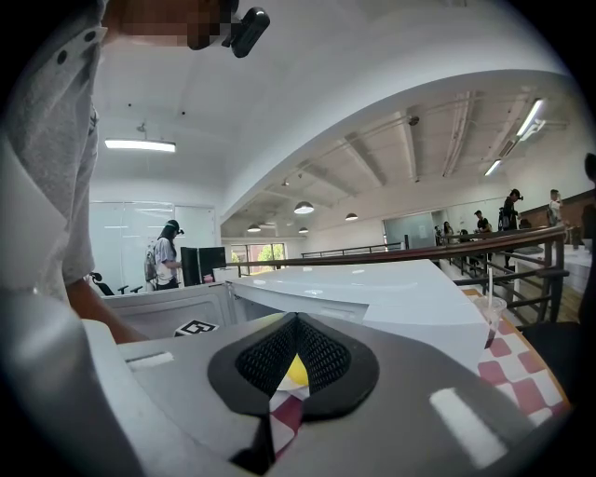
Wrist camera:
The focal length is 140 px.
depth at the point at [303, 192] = 439 cm
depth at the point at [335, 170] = 382 cm
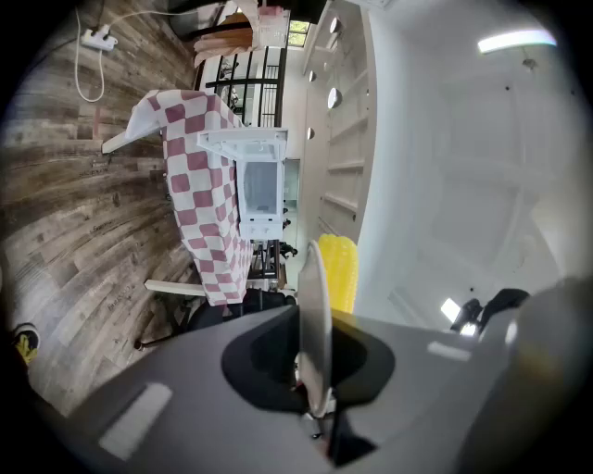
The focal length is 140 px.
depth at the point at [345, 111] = 347 cm
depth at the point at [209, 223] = 53 cm
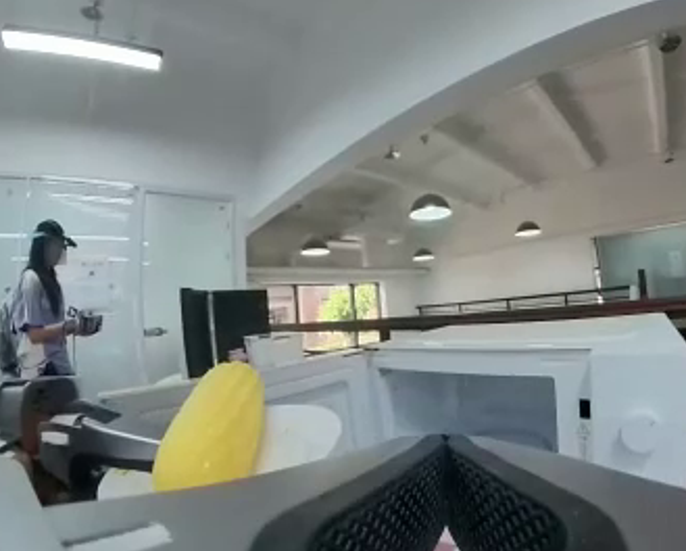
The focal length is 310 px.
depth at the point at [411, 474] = 8 cm
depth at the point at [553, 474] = 7 cm
